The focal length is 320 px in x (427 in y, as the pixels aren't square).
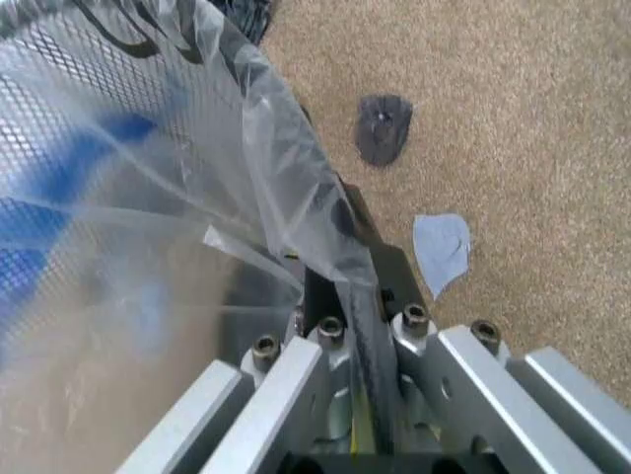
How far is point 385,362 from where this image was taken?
0.089 meters

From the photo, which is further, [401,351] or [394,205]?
[394,205]

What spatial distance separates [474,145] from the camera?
29.9 cm

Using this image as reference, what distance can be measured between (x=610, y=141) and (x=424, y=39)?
0.572ft

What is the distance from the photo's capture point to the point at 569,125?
0.897 ft

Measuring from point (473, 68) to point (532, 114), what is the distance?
6.2 centimetres

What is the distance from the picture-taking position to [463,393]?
0.069 metres

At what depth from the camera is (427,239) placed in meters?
0.303

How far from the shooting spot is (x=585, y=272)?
0.258m

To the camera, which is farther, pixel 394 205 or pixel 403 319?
pixel 394 205

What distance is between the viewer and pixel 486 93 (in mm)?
300

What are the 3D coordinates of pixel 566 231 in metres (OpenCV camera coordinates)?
(0.211, -0.005, 0.265)

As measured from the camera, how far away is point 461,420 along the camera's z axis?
7.2 centimetres

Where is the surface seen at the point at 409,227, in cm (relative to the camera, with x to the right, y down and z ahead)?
(9.2, -0.9, 31.0)

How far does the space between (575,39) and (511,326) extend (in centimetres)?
19.8

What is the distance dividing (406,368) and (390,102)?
0.282 metres

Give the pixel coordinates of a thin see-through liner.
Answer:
(246, 109)
